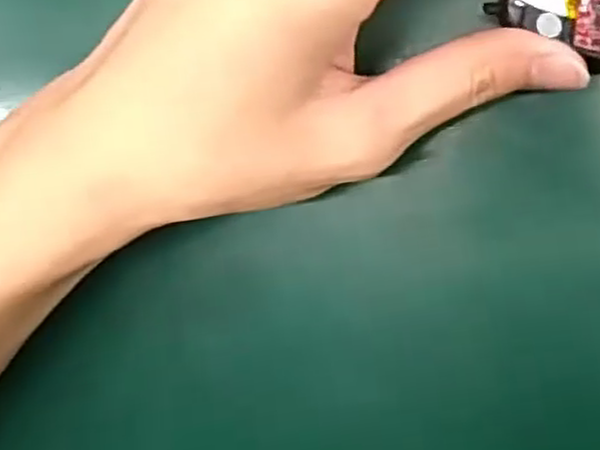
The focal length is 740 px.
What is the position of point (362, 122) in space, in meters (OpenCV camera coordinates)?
(0.016, -0.027, 0.190)

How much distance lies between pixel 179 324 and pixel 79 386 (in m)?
0.037

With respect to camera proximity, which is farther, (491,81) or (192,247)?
(192,247)

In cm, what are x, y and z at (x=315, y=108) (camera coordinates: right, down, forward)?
(0.4, -3.0, 18.7)

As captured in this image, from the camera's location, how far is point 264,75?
6.84 inches

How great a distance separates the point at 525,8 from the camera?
0.197 meters

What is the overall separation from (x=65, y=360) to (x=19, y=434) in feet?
0.105

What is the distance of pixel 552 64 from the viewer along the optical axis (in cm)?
19.0

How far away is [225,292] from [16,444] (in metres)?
0.084

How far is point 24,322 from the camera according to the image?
0.227 metres

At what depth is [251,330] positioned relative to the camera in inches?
10.51

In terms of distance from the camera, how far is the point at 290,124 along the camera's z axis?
0.609 ft

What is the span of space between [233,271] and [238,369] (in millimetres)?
33

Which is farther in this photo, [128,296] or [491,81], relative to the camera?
[128,296]

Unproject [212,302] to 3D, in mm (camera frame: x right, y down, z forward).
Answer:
(-29, 26, 260)

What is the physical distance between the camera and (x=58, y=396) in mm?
259

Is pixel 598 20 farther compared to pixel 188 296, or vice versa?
pixel 188 296

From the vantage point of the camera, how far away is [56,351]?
255 millimetres

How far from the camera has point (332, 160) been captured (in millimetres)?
192

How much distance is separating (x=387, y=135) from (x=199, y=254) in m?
0.092
